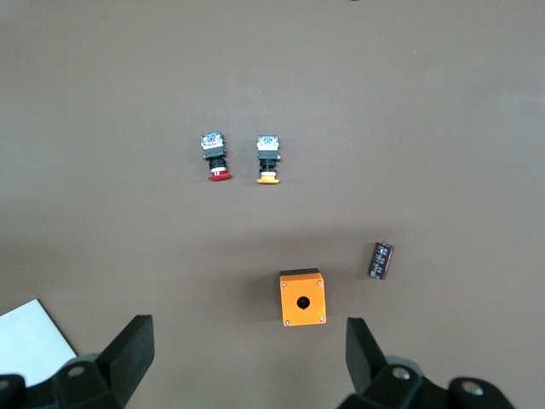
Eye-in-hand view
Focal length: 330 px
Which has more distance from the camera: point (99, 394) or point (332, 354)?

point (332, 354)

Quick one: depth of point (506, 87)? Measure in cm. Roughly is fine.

57

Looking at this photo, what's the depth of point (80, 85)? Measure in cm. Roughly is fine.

57

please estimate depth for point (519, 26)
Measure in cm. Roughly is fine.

56

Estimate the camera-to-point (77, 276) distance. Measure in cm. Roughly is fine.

61

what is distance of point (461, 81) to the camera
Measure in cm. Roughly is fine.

57

